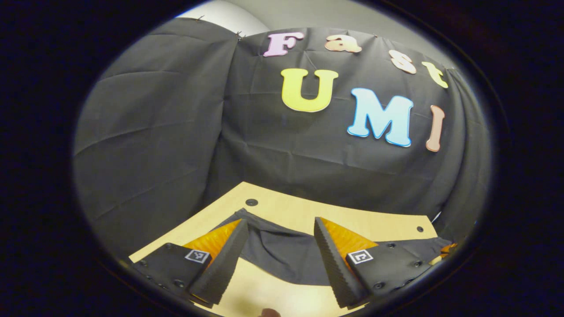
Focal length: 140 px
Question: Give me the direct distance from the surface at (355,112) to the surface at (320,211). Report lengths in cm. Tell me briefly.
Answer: The Euclidean distance from the surface at (355,112) to the surface at (320,211) measures 59.6 centimeters.

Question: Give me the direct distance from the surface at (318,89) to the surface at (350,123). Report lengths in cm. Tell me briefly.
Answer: The Euclidean distance from the surface at (318,89) to the surface at (350,123) measures 28.9 centimeters.

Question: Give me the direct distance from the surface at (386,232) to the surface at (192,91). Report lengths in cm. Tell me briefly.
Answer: The Euclidean distance from the surface at (386,232) to the surface at (192,91) measures 146.8 centimeters.

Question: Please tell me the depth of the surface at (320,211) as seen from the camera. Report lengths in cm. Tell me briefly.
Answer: Along the camera's viewing axis, the surface at (320,211) is 61.4 centimeters out.

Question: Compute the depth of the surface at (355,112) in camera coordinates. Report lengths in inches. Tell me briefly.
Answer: In camera coordinates, the surface at (355,112) has a depth of 24.8 inches.

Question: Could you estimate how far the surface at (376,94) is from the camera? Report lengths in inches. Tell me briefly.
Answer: The estimated depth of the surface at (376,94) from the camera is 21.2 inches.

